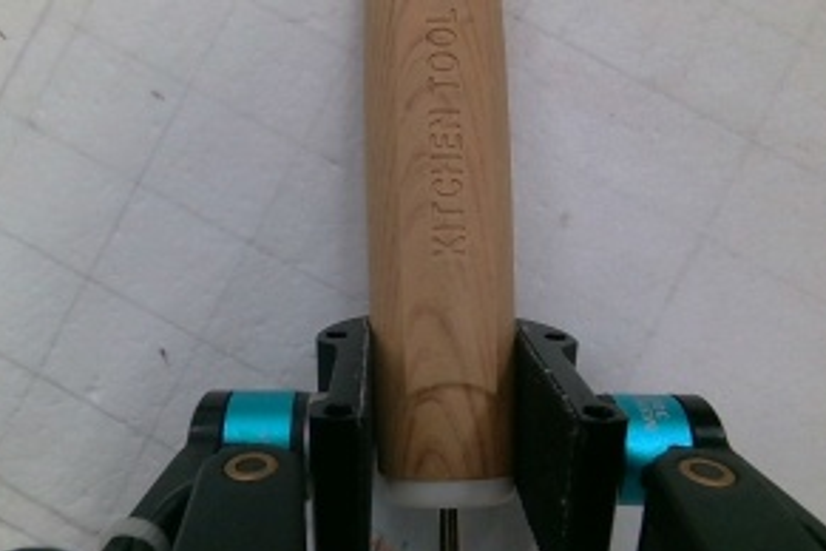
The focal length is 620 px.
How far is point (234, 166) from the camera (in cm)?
11.1
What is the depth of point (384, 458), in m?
0.08
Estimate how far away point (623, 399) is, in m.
0.07
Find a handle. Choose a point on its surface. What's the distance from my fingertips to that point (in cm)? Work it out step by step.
Where the fingertips would meet: pixel (436, 375), depth ≈ 11.2 cm
Handle: pixel (441, 239), depth ≈ 8.0 cm
Forward = object depth - fingertip depth = 8.0 - 11.2 = -3.2 cm
Right of the fingertips ≈ -0.2 cm
Down from the fingertips ≈ -2.0 cm
Distance = √(forward² + right² + down²) = √((-3.2)² + (-0.2)² + (-2.0)²) = 3.8 cm
